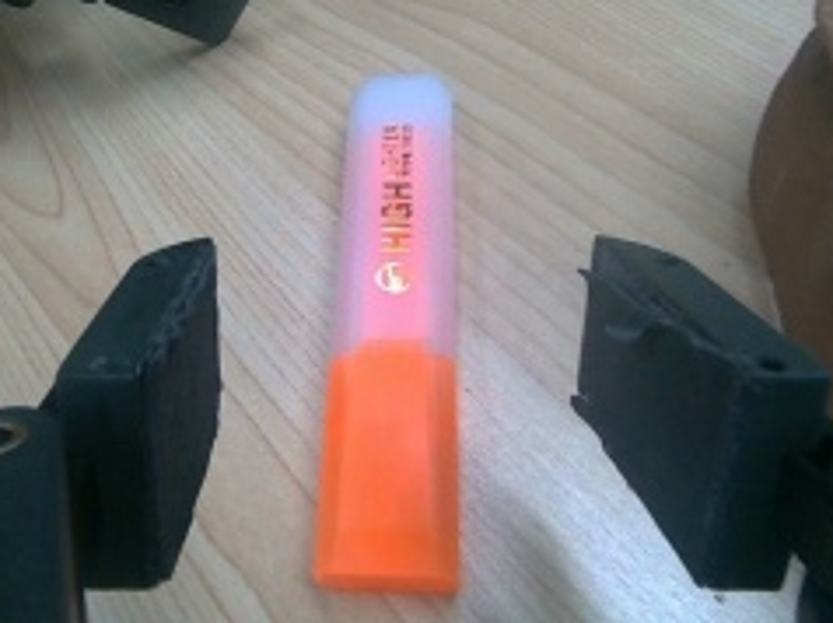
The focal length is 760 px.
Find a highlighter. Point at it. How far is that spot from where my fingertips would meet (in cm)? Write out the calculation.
Where the fingertips would meet: at (398, 295), depth ≈ 11.2 cm
Highlighter: at (400, 341), depth ≈ 14.3 cm
Ahead = object depth - fingertip depth = 14.3 - 11.2 = 3.1 cm
Right of the fingertips ≈ 0.3 cm
Down from the fingertips ≈ 1.0 cm
Straight-line distance = √(ahead² + right² + down²) = √(3.1² + 0.3² + 1.0²) = 3.3 cm
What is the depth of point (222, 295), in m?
0.172
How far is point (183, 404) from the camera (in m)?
0.084
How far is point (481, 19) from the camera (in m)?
0.222
